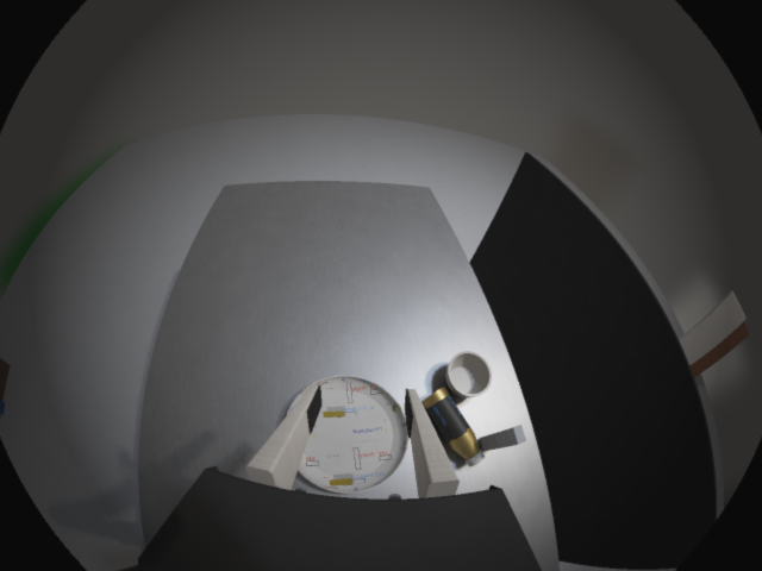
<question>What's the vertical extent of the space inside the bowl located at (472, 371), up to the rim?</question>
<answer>3 cm.</answer>
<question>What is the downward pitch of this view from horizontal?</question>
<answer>50°.</answer>
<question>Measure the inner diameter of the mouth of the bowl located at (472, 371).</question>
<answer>7 cm.</answer>
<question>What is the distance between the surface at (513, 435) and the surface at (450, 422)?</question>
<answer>10 cm.</answer>
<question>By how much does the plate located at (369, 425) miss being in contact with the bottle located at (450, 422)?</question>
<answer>4 cm.</answer>
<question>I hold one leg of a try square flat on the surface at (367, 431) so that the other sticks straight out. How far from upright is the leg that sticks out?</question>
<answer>0°.</answer>
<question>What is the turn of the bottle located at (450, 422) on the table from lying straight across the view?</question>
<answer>61°.</answer>
